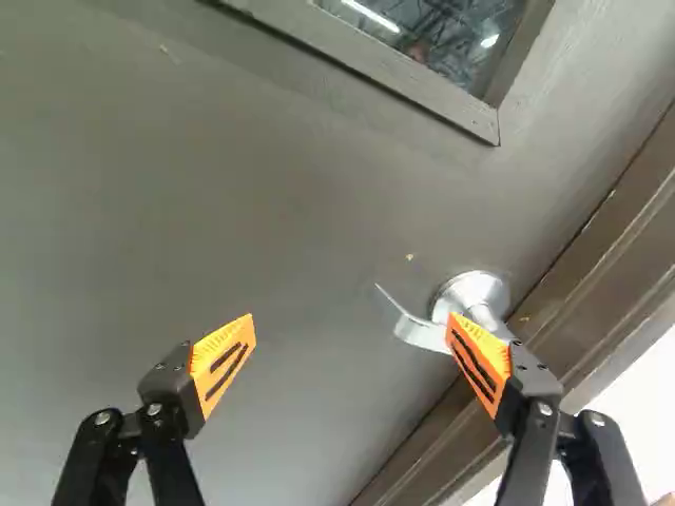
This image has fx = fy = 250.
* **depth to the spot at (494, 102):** 0.19 meters
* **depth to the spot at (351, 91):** 0.18 meters
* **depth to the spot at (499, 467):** 0.29 meters
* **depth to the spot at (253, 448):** 0.35 meters
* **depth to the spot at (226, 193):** 0.19 meters
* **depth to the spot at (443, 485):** 0.33 meters
